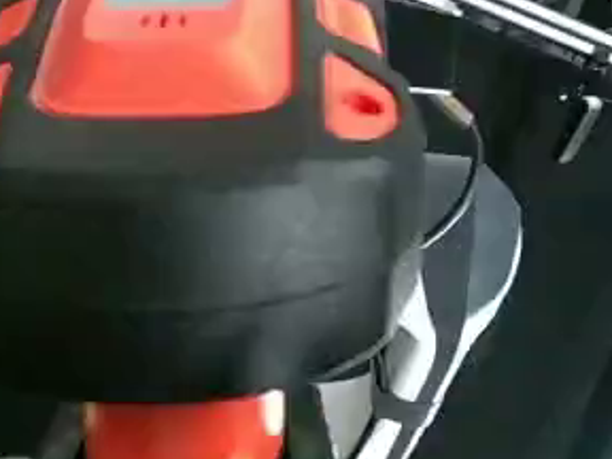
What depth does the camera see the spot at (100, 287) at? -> The spot at (100, 287) sits about 0.089 m away.
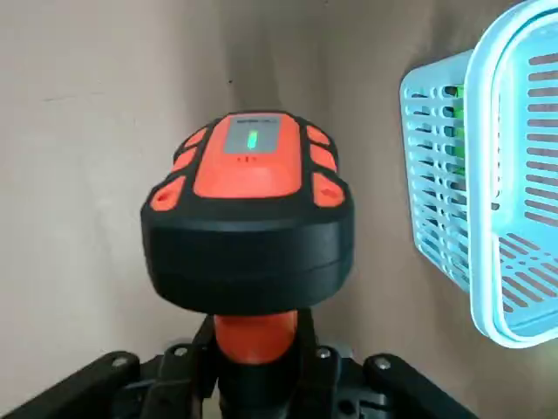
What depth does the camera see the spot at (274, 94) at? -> The spot at (274, 94) sits about 0.395 m away.
